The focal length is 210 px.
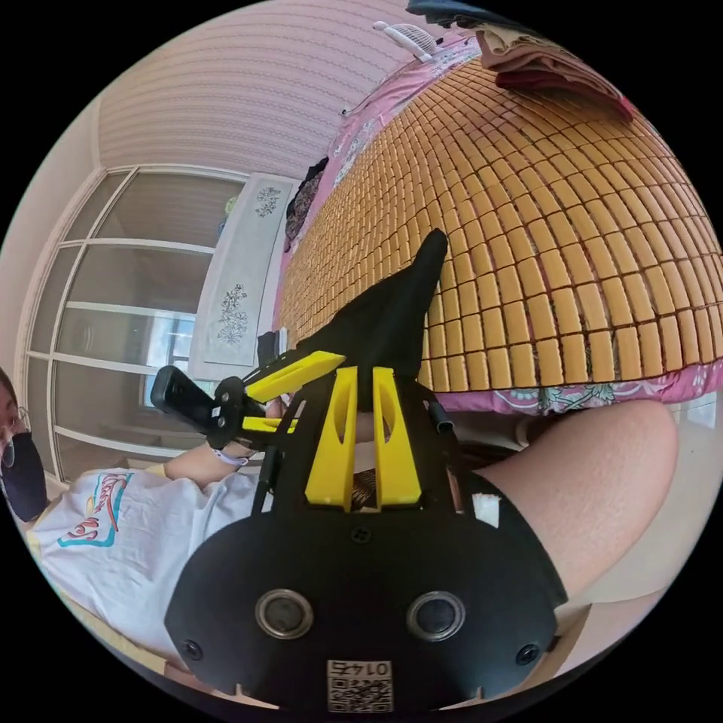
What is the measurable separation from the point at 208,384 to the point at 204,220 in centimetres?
180.1

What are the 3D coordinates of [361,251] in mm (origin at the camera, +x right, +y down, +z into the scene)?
(-6, -313, 510)

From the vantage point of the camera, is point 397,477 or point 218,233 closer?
point 397,477

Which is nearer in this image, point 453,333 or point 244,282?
point 453,333

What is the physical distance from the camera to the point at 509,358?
0.20 meters

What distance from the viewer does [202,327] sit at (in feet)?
4.41

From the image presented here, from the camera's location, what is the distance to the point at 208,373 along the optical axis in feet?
4.41

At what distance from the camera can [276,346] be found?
1.06 m

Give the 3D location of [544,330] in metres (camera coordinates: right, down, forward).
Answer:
(0.184, -0.039, 0.167)

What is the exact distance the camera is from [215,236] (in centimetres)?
160.8

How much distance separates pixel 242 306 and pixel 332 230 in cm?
115.5

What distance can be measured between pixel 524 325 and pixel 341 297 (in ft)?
1.56

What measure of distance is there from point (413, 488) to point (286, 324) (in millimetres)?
1228

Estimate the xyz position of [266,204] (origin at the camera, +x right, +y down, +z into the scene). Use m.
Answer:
(-0.985, -1.661, 1.614)

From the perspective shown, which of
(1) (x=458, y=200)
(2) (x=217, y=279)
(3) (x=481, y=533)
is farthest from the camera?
(2) (x=217, y=279)

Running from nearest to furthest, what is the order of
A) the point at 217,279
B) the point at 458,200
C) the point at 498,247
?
the point at 498,247 → the point at 458,200 → the point at 217,279

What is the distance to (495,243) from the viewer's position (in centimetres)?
21.1

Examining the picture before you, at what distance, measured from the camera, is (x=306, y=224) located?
1195 mm

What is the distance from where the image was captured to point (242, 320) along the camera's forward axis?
149.5 centimetres

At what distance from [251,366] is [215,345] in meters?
0.33

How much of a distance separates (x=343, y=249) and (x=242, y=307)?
1283 mm

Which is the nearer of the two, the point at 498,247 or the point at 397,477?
the point at 397,477

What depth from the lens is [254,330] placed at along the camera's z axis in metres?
1.54
